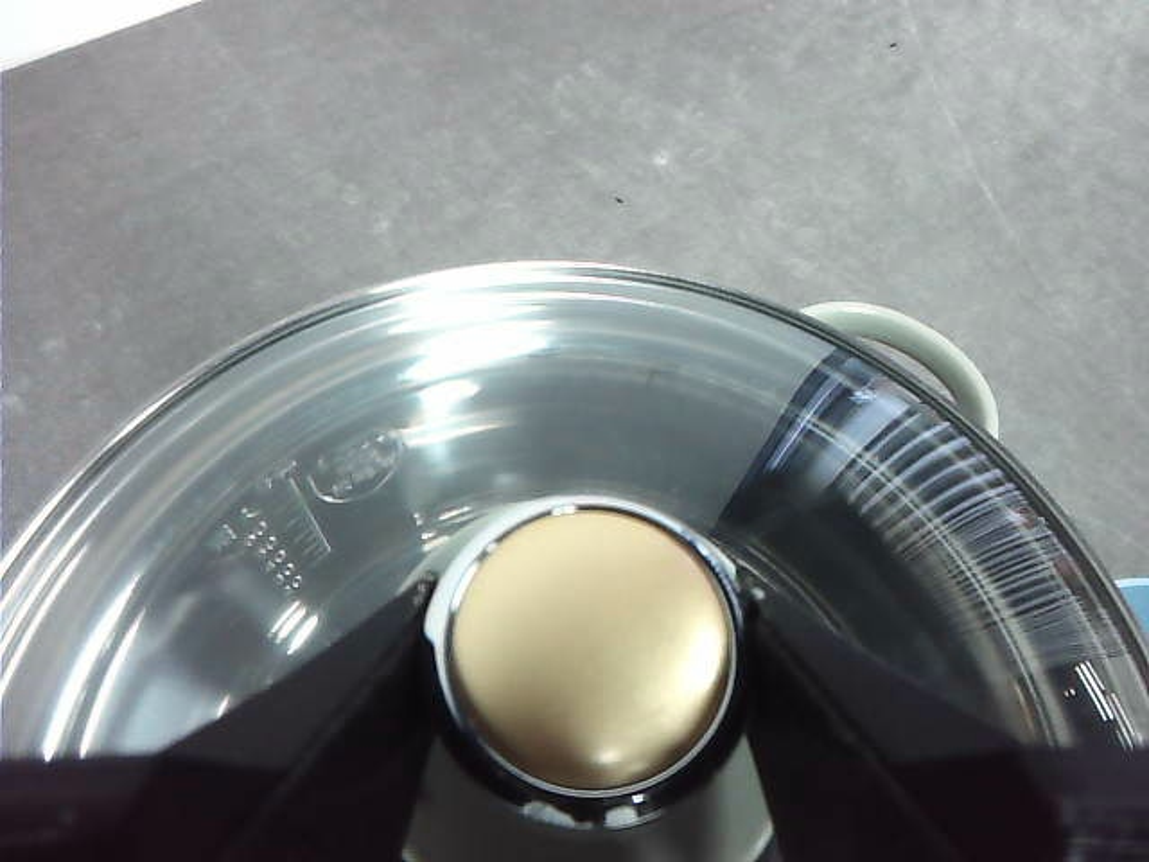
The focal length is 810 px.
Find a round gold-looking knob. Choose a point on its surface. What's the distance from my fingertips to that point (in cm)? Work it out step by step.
Where the fingertips would meet: at (587, 596), depth ≈ 13.3 cm
Round gold-looking knob: at (593, 633), depth ≈ 10.2 cm
Forward = object depth - fingertip depth = 10.2 - 13.3 = -3.1 cm
Right of the fingertips ≈ 0.1 cm
Down from the fingertips ≈ -0.2 cm
Total distance = sqrt(forward^2 + right^2 + down^2) = sqrt((-3.1)^2 + 0.1^2 + (-0.2)^2) = 3.1 cm
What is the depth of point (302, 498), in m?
0.196
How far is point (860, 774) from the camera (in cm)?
8.7
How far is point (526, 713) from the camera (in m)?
0.097
